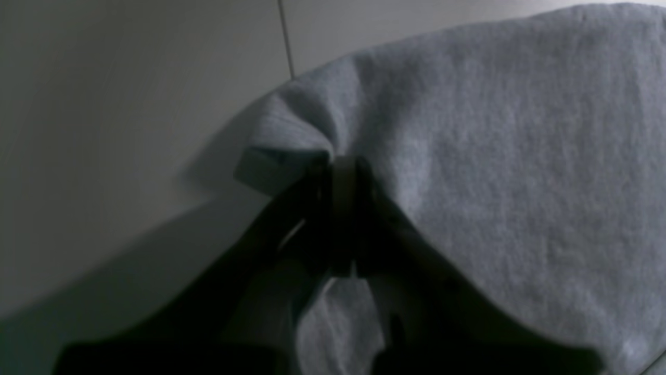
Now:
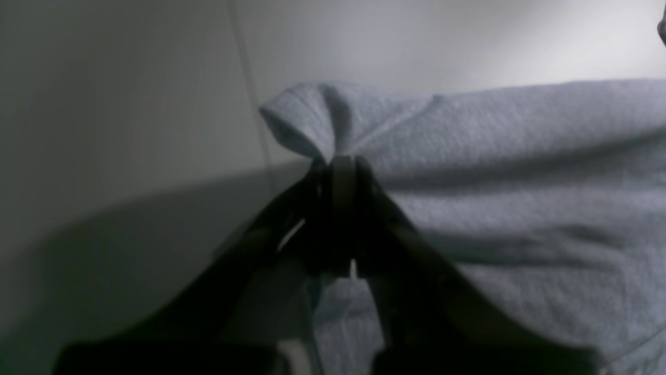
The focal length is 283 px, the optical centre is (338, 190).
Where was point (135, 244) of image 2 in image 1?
[72, 189]
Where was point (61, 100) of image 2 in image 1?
out of view
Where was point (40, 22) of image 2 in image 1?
out of view
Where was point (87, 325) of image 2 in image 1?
[13, 305]
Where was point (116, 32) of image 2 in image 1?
out of view
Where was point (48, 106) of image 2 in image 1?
out of view
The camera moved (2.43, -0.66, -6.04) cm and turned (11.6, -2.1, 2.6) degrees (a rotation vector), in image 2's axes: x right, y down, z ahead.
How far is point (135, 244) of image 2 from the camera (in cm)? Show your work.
Match in image 1: (72, 189)
Lens distortion: small
Corrected for the turn = (72, 189) rotated by (-11.6, 2.1, -2.6) degrees = (86, 258)
Shift in x = 86 − 135 = -49 px
Pixels from centre = 86 − 338 = -252 px
Depth = (focal length × move right − pixels from centre × move ahead) ÷ shift = (283 × 2.43 − (-252) × (-6.04)) ÷ (-49) = (687.69 − 1522.08) ÷ (-49) = -834.39 ÷ (-49) = 17.0 cm
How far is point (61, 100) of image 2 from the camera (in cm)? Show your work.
Match in image 1: out of view, so can't triangulate
Depth by eye ≈ 16.6 cm
